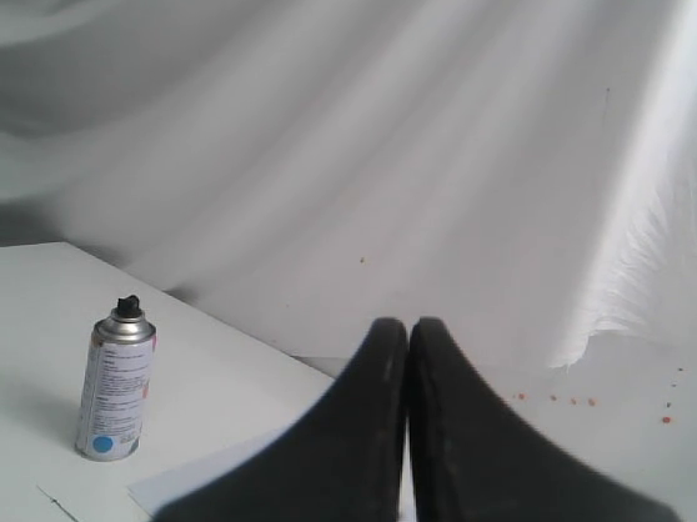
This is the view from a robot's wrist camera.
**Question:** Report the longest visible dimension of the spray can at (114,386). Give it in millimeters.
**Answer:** 171 millimeters.

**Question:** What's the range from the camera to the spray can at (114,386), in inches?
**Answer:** 23.4 inches.

